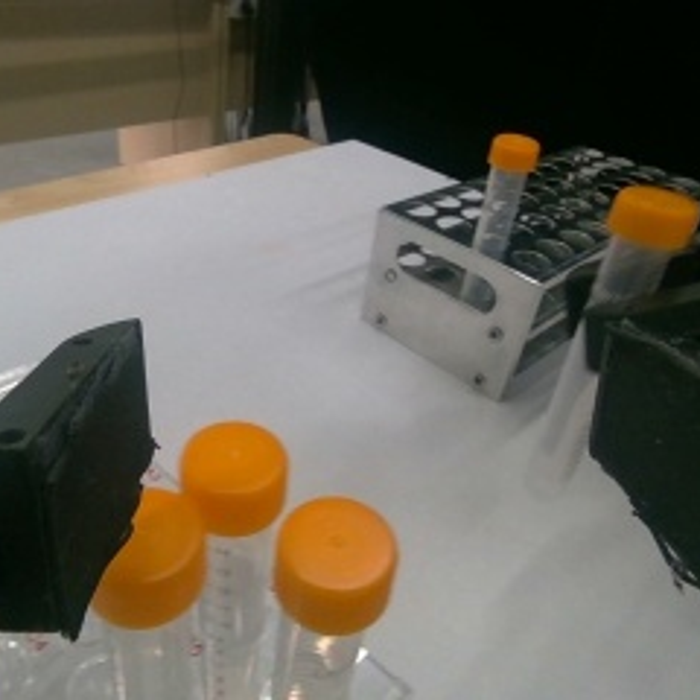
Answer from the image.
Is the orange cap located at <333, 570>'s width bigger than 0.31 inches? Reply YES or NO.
YES
